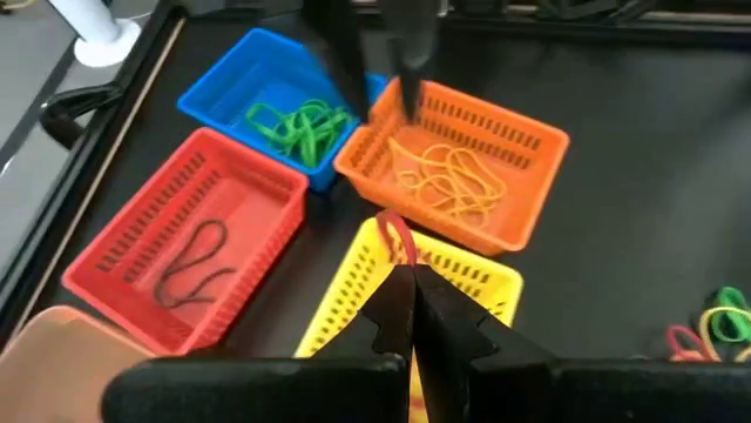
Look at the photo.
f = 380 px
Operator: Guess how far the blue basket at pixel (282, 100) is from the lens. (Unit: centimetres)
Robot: 39.2 cm
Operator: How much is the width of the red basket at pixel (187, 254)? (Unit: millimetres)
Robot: 154 mm
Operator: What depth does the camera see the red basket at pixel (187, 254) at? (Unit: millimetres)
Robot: 325 mm
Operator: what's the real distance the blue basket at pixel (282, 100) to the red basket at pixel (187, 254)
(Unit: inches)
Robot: 7.0 in
